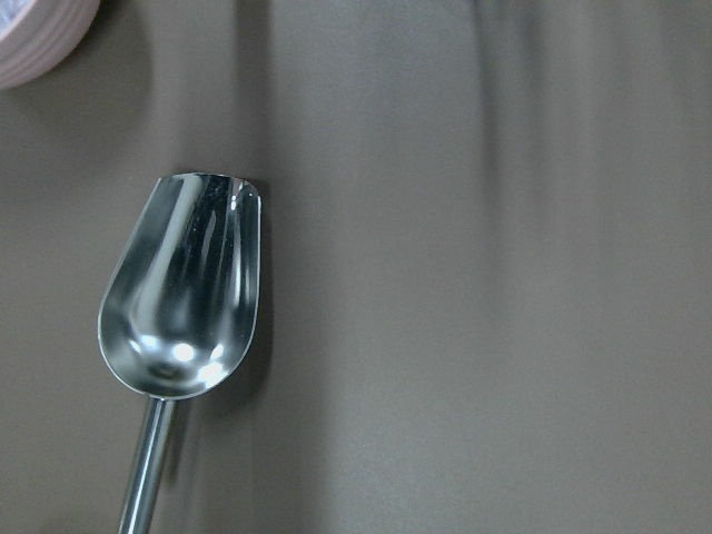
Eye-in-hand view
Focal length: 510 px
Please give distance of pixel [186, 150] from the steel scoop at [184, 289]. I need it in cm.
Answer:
about 9.0 centimeters
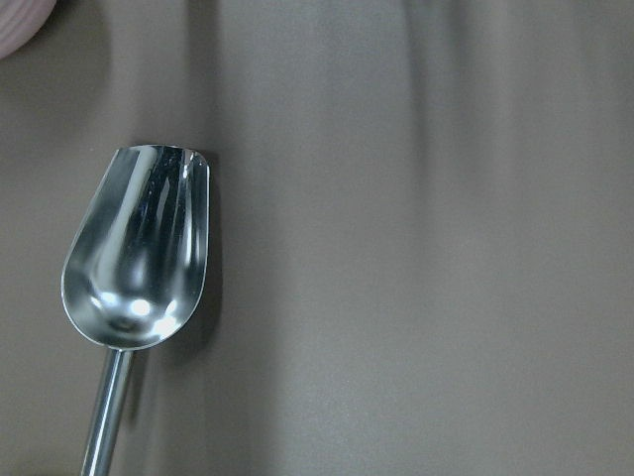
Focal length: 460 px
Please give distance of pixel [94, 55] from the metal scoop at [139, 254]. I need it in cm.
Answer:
about 14.5 centimeters
